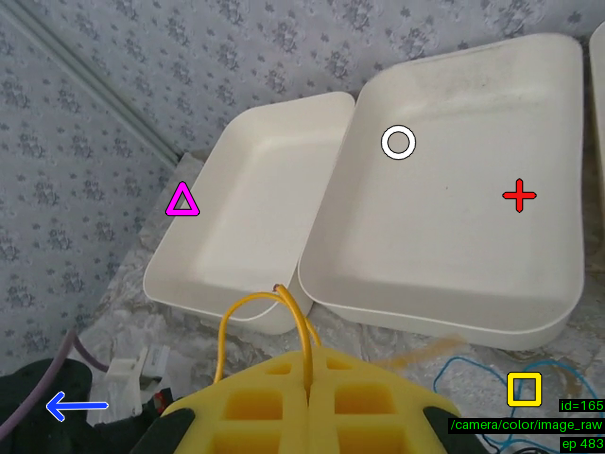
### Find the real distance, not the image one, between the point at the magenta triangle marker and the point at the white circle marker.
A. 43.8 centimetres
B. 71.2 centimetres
A

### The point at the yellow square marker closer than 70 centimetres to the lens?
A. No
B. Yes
B

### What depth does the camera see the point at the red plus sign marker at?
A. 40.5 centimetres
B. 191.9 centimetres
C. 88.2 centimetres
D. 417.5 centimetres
A

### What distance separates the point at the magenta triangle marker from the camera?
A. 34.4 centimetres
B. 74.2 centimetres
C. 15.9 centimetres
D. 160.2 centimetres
B

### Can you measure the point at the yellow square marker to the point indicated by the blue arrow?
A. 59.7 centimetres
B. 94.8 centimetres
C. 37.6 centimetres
C

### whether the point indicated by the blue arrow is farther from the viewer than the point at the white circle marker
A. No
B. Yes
A

